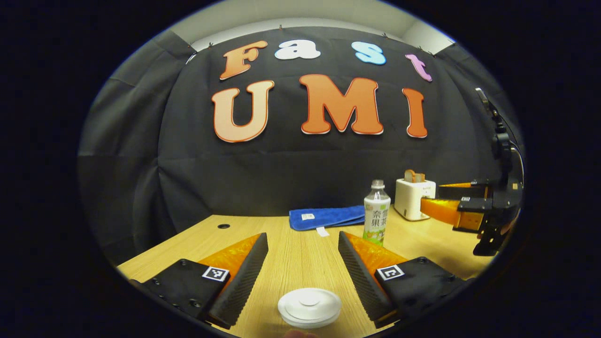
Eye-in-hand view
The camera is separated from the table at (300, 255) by 0.346 m.
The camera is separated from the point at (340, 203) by 0.632 m.
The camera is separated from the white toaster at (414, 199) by 0.407 m.
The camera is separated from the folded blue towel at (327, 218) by 0.525 m.
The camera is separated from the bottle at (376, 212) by 0.265 m.
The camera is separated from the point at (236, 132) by 0.597 m.
